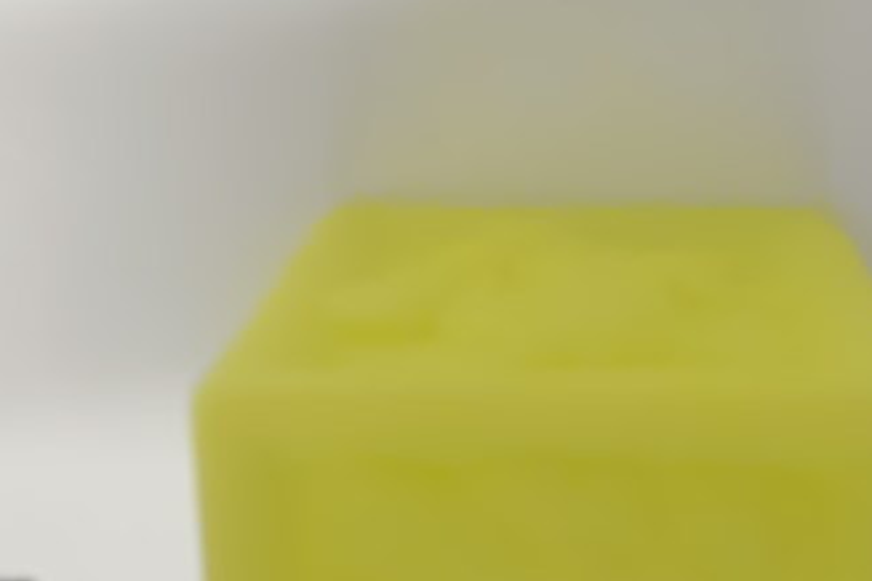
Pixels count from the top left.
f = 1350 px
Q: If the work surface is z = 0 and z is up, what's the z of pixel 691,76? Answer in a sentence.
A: Its height is 0.0cm.
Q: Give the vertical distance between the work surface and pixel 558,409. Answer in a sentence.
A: It's 5.1cm up.
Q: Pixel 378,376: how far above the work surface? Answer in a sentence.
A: It's 4.9cm up.
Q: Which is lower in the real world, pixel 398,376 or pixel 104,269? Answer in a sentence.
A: It's pixel 104,269.
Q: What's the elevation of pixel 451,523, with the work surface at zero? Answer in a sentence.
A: Its height is 5.2cm.
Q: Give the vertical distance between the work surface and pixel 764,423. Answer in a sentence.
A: Its height is 5.1cm.
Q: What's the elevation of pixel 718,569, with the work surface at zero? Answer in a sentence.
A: Its height is 5.2cm.
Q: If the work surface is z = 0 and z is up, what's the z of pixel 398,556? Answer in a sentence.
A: Its height is 5.3cm.
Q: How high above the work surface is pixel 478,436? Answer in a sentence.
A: It's 5.1cm up.
